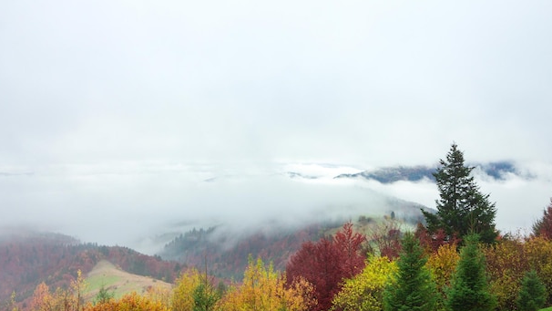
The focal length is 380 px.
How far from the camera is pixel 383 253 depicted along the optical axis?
5982 centimetres

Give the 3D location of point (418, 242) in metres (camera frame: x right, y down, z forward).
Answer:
(12.44, 7.55, 32.89)

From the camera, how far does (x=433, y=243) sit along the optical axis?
175 ft

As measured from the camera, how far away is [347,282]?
1668 inches

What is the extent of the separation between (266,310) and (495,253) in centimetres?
2822

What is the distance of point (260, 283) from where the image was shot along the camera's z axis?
160 feet

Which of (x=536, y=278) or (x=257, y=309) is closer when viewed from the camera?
(x=536, y=278)

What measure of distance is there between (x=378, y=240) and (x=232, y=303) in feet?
99.4

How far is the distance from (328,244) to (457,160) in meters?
23.5

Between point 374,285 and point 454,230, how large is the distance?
854 inches

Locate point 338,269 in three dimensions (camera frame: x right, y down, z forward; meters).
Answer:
(8.69, 15.85, 52.49)

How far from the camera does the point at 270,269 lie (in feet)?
167

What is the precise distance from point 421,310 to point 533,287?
48.2 ft

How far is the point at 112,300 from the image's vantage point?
3962cm

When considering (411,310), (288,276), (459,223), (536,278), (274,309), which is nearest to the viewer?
(411,310)

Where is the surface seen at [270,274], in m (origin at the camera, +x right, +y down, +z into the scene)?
(-0.65, 15.71, 49.63)

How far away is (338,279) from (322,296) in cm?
330

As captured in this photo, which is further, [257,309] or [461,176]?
[461,176]

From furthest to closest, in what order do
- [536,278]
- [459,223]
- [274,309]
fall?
1. [459,223]
2. [274,309]
3. [536,278]

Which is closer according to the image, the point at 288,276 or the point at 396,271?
the point at 396,271

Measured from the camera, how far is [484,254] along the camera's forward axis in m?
41.3

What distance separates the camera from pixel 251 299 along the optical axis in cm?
4757

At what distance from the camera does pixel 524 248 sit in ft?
145
